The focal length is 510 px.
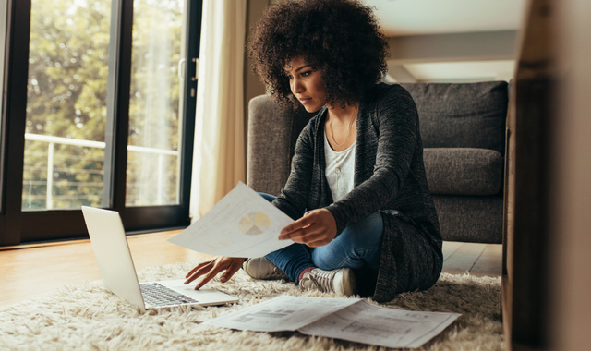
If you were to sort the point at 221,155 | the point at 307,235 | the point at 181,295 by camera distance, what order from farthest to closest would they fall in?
the point at 221,155
the point at 181,295
the point at 307,235

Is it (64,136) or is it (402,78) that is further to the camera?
(402,78)

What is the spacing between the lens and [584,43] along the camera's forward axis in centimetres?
52

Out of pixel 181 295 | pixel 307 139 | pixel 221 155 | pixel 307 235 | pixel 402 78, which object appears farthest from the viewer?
pixel 402 78

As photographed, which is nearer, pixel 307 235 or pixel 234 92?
pixel 307 235

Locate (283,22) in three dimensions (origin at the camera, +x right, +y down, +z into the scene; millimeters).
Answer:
(-32, -395, 1324)

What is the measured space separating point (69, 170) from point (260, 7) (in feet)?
6.38

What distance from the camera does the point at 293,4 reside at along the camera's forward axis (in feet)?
4.46

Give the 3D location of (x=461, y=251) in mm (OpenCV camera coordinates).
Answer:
(792, 364, 2447)

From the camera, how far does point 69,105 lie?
503 cm

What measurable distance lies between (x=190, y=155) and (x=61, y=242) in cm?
134

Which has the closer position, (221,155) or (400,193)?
(400,193)

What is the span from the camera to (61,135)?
17.3ft

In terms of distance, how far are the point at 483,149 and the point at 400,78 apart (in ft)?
20.0

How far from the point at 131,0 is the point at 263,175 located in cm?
160

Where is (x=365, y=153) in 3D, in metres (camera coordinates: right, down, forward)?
(0.16, -0.05, 1.21)

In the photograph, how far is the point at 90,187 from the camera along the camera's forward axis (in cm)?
411

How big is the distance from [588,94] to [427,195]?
751 millimetres

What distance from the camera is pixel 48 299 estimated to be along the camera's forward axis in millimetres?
1072

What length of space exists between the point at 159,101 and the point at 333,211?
2.80 metres

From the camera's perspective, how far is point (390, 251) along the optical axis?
3.53ft

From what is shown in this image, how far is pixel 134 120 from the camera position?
11.3 feet

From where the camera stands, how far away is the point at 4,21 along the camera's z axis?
2.23 metres
